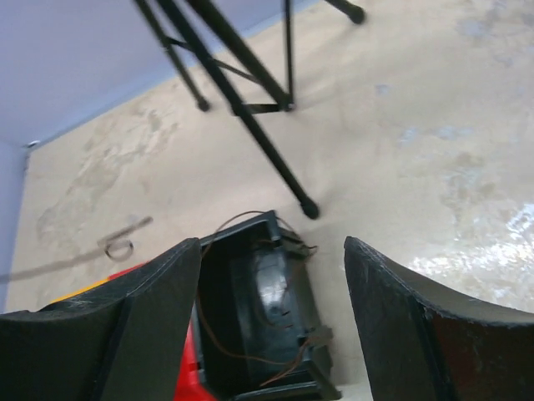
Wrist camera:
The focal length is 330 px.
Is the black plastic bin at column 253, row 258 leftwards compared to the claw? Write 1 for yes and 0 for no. 1
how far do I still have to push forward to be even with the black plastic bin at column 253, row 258 128 mm
